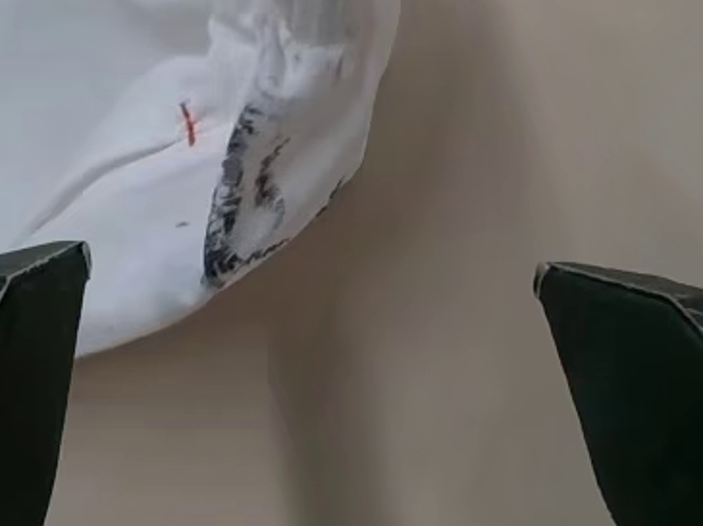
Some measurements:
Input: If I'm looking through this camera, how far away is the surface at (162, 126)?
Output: 16.5cm.
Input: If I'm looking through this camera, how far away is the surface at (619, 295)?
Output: 8.7cm.
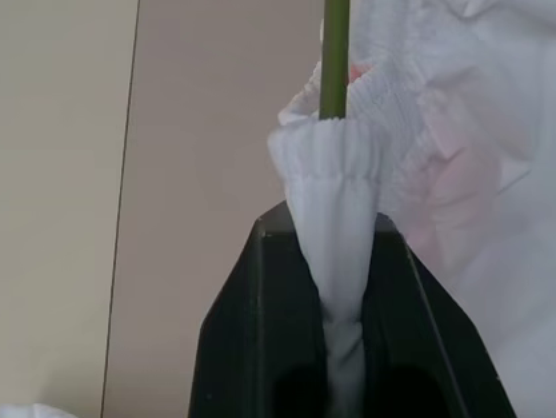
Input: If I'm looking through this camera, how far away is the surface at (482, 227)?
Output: 21.6cm.
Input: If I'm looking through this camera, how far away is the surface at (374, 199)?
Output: 6.9cm.
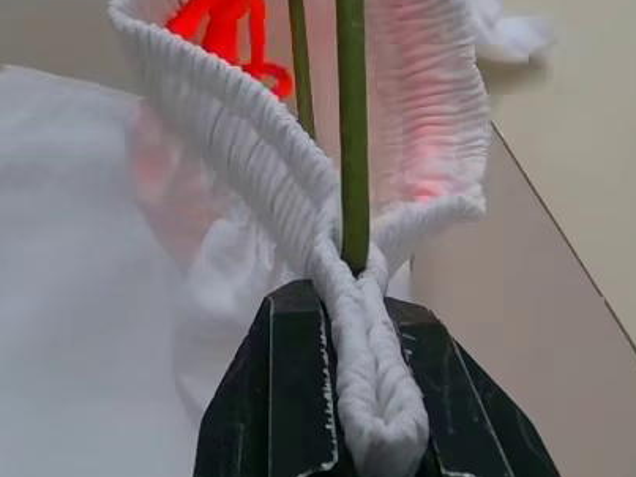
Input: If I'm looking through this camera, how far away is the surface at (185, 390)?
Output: 22.4cm.
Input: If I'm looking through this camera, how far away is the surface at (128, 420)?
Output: 21.5cm.
